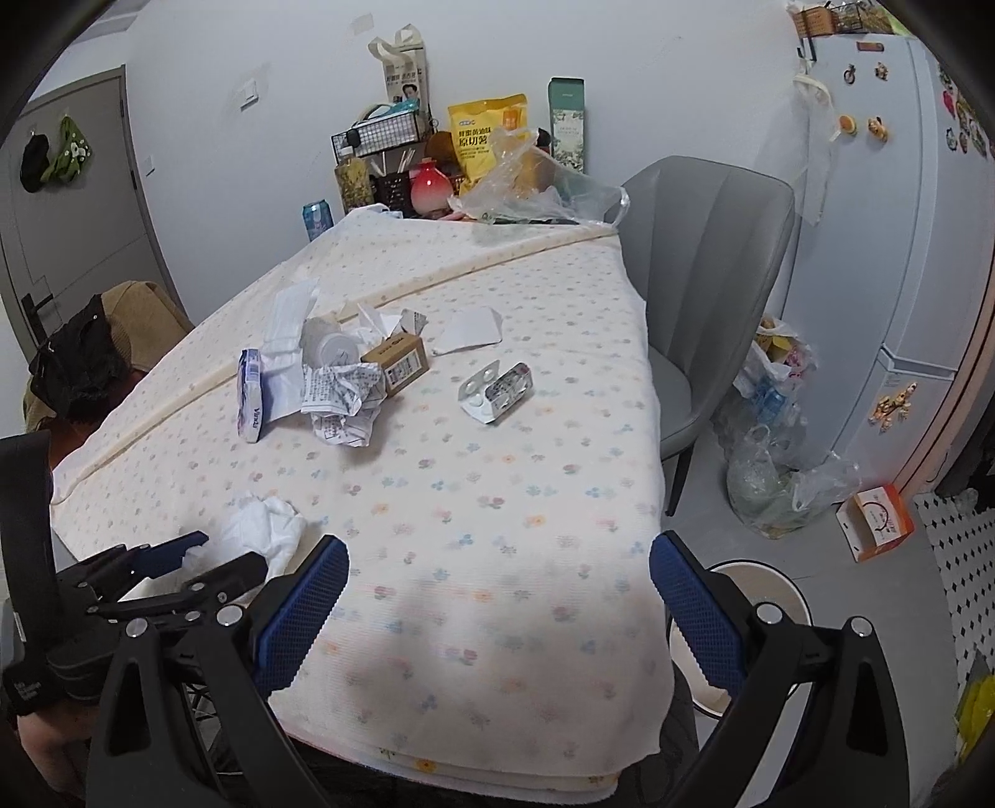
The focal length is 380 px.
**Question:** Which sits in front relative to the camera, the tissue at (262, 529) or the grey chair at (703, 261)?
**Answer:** the tissue

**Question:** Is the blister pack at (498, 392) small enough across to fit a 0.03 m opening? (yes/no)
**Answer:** no

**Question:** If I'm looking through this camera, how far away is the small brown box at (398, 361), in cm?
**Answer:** 28.5 cm

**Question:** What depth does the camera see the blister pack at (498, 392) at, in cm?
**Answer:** 24.4 cm

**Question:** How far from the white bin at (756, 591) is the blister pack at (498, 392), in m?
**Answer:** 0.542 m

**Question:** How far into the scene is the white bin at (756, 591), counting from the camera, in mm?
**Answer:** 461 mm

